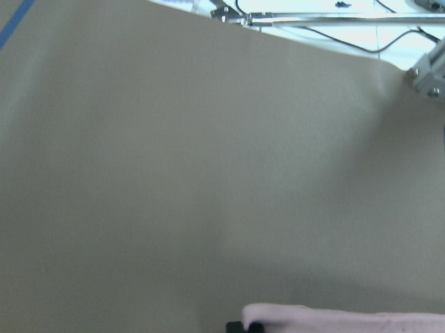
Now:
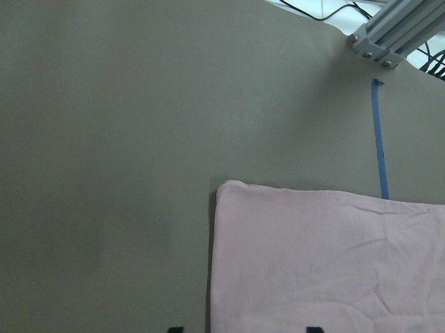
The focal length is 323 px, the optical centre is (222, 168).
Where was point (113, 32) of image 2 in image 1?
[106, 97]
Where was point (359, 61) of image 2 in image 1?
[422, 102]
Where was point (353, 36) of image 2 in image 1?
[413, 71]
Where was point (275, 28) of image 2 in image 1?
[307, 71]
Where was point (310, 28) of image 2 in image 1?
[353, 67]
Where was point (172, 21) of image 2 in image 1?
[176, 78]
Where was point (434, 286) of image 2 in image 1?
out of view
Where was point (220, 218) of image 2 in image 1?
out of view
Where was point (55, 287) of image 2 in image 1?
out of view
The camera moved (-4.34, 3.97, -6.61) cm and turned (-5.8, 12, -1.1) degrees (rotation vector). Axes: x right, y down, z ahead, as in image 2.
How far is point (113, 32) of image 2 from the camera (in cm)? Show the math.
Same point in image 1: (106, 97)
Lens distortion: small
With the camera's turn undone = (106, 97) rotated by (5.8, -12, 1.1) degrees = (19, 49)
Shift in x = 19 - 113 = -94 px
Pixels from centre = 19 - 222 = -203 px
Depth = (focal length * move right - pixels from centre * move ahead) / shift = (323 * (-4.34) - (-203) * (-6.61)) / (-94) = (-1401.82 - 1341.83) / (-94) = -2743.65 / (-94) = 29.2 cm
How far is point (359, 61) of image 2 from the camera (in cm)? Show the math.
Same point in image 1: (422, 102)
Lens distortion: small
With the camera's turn undone = (422, 102) rotated by (5.8, -12, 1.1) degrees = (343, 78)
Shift in y = 78 - 61 = 17 px
Pixels from centre = 78 - 168 = -90 px
Depth = (focal length * move down - pixels from centre * move ahead) / shift = (323 * 3.97 - (-90) * (-6.61)) / 17 = (1282.31 - 594.9) / 17 = 687.41 / 17 = 40.4 cm
